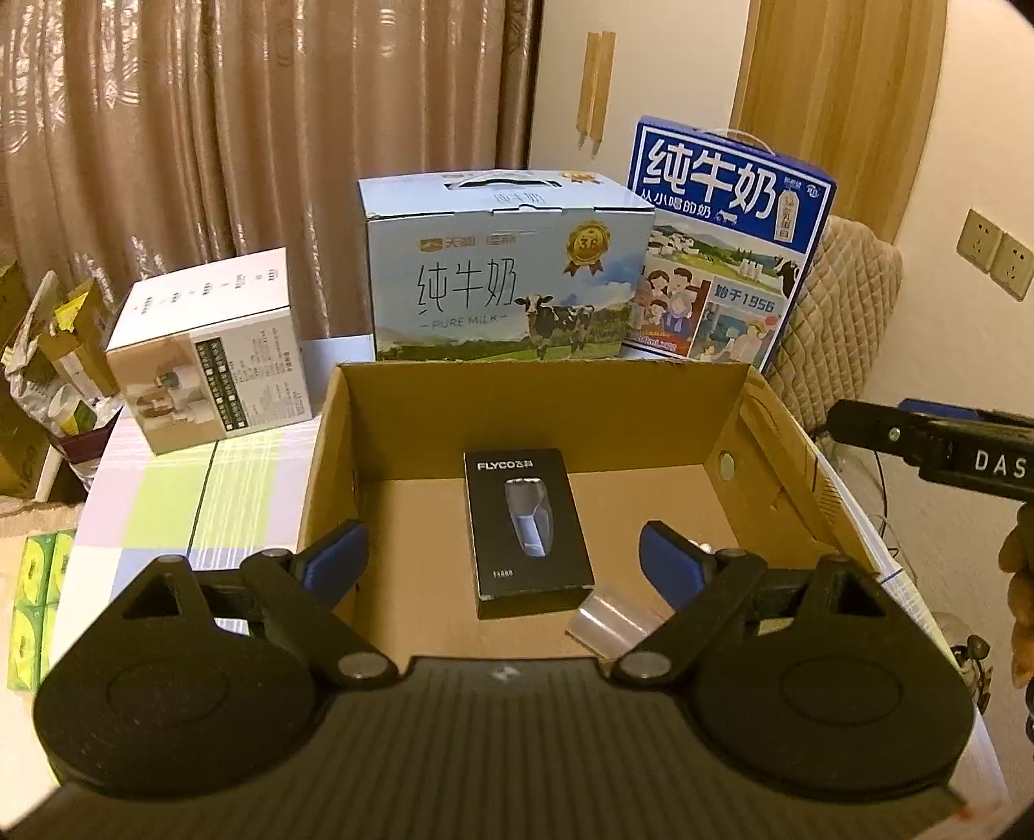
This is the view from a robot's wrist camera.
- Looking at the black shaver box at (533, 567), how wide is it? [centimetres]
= 7.8
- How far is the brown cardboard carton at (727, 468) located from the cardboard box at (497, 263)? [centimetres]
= 27.6
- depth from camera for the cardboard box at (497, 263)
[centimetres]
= 40.8
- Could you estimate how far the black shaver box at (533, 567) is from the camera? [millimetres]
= 312
